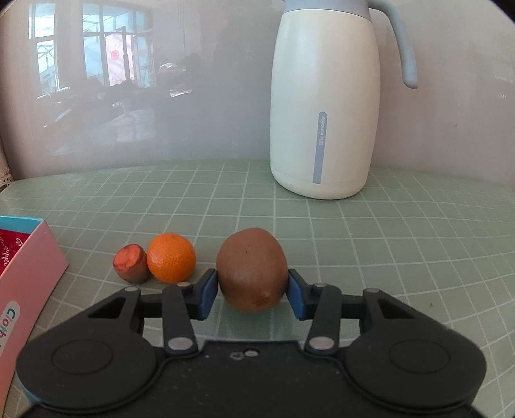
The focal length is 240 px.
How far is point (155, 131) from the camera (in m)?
0.364
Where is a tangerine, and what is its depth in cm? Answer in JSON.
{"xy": [171, 258], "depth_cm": 16.3}
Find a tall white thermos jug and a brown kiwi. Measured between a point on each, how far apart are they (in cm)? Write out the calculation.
Tall white thermos jug: pixel (325, 106), depth ≈ 20.7 cm
Brown kiwi: pixel (251, 270), depth ≈ 11.7 cm
Offset in the image plane ≈ 15.3 cm
Depth offset = 20.7 - 11.7 = 9.0 cm
Distance = sqrt(offset in the image plane^2 + depth offset^2) = sqrt(15.3^2 + 9.0^2) = 17.8 cm
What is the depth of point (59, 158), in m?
0.403
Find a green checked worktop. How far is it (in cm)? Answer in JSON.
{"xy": [402, 244], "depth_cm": 20.4}
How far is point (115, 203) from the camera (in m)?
0.279
